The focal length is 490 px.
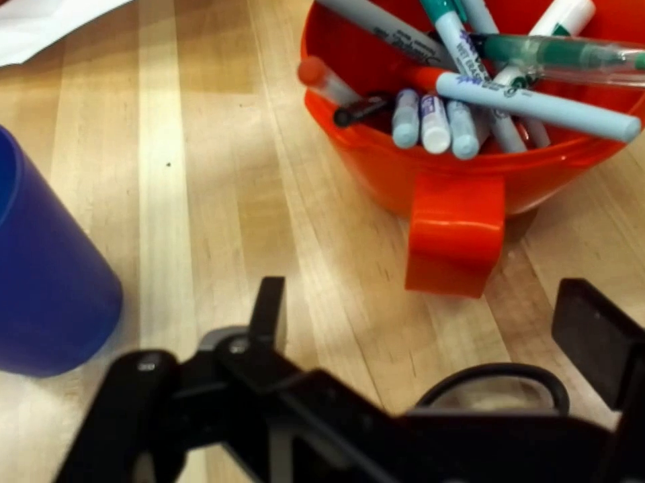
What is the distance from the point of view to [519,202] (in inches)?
7.36

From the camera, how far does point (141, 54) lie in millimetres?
347

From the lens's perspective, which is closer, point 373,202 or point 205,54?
point 373,202

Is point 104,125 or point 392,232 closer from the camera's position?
point 392,232

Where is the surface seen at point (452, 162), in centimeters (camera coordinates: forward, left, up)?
(16.5, -4.4, 2.7)

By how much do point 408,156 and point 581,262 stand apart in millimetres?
117

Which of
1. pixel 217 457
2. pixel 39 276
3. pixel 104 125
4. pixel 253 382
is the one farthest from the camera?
pixel 104 125

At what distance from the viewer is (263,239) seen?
25.5 centimetres

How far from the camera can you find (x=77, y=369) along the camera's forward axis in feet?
0.76

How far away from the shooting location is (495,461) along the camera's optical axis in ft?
0.27

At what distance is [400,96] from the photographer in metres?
0.22

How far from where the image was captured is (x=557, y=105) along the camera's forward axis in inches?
6.58

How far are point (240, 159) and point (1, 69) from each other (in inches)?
8.16

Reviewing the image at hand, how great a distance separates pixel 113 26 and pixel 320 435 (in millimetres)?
377

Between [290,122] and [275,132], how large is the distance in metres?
0.01

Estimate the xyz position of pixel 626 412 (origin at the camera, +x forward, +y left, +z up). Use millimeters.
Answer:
(86, -54, -30)

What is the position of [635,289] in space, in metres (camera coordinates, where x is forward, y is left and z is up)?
(0.218, -0.140, -0.021)

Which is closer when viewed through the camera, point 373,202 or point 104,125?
point 373,202

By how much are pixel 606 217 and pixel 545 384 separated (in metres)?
0.10

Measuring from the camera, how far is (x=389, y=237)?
0.810 ft

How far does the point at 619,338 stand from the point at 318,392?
8.4 centimetres

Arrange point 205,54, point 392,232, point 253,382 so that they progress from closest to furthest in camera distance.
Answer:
point 253,382, point 392,232, point 205,54

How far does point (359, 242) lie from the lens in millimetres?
247
